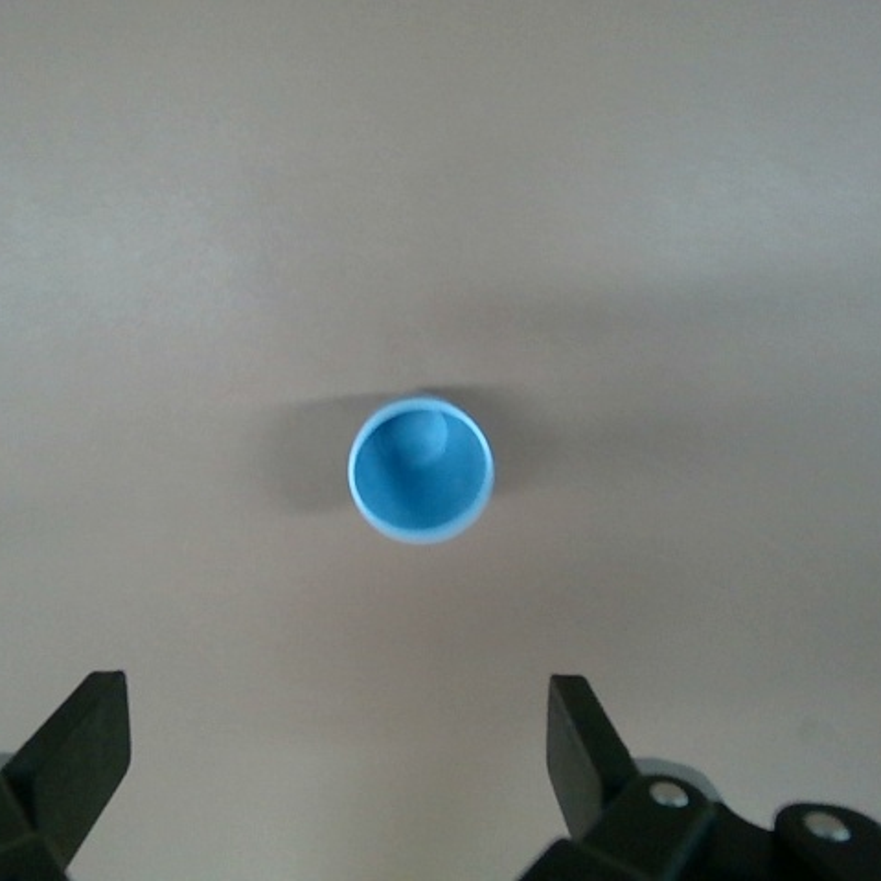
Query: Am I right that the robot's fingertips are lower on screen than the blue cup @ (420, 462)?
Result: Yes.
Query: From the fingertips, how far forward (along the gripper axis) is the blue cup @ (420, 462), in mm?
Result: 324 millimetres ahead.
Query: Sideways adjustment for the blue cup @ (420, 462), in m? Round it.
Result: Just about 0.04 metres to the right.
